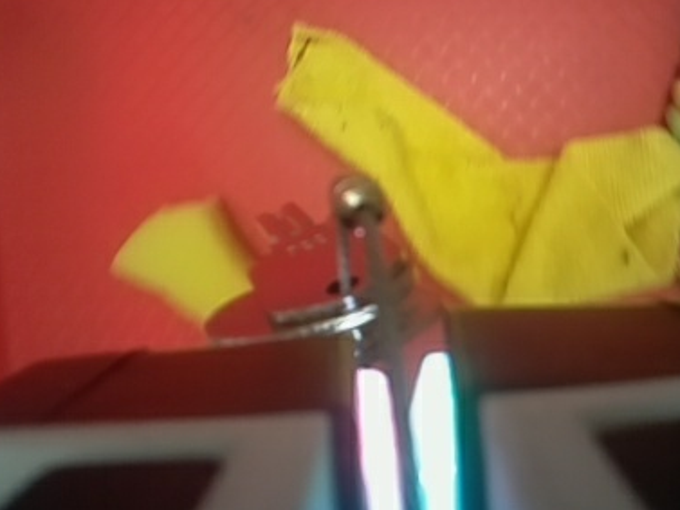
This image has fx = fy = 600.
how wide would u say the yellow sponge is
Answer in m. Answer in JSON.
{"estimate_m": 0.04}
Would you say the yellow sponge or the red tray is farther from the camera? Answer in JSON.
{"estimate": "red tray"}
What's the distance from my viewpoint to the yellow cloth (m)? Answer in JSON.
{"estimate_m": 0.22}
